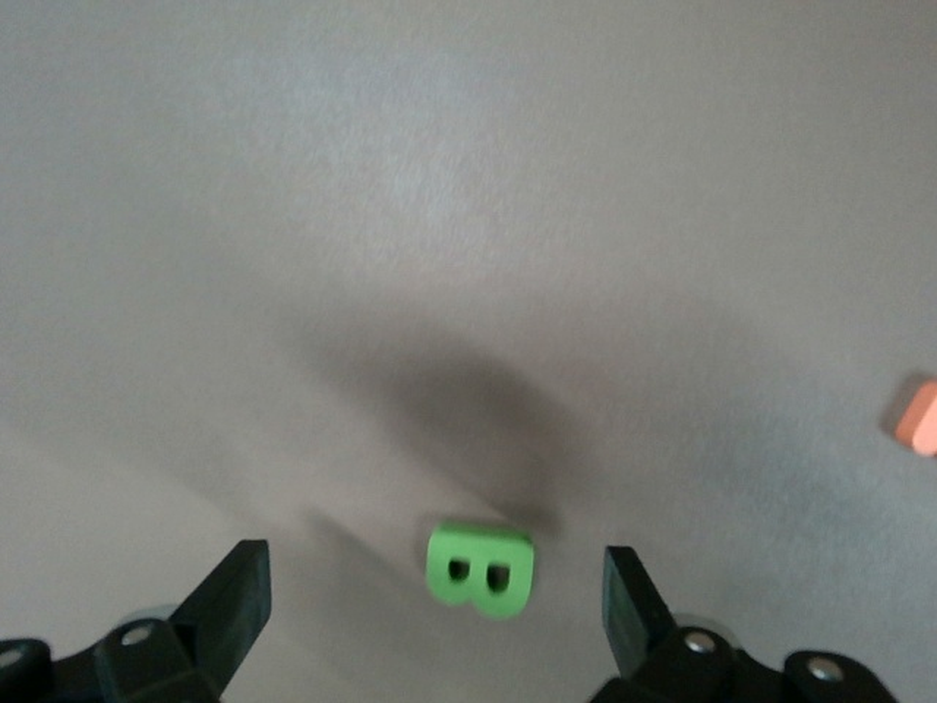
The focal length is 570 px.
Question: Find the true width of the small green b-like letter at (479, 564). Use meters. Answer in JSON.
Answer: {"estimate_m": 0.03}

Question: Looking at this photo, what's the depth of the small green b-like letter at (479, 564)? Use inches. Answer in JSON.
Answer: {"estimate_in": 7}

